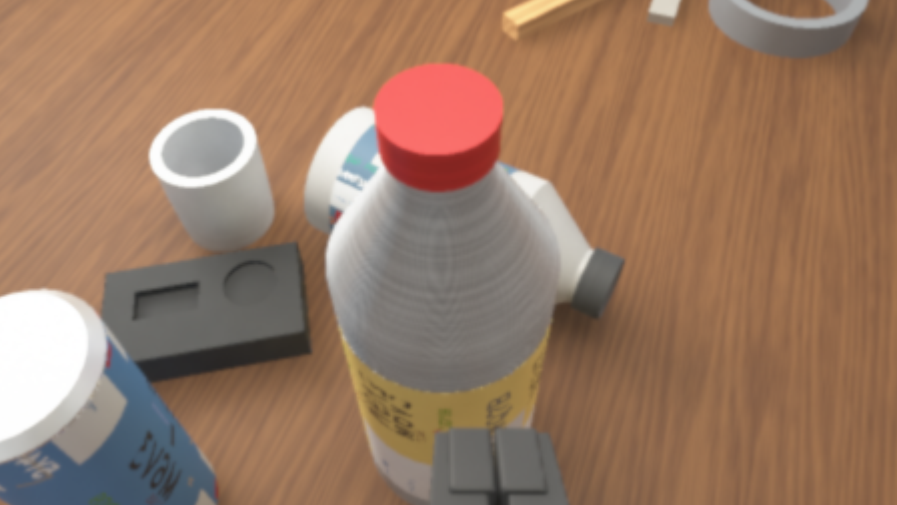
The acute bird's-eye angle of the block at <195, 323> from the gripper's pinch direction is 11°.
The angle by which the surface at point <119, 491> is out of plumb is 0°.
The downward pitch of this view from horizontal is 55°.
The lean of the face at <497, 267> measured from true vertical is 29°.
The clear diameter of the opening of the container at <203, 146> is 0.04 meters.
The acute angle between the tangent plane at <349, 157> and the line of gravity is 67°.
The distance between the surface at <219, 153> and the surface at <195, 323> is 0.10 meters.
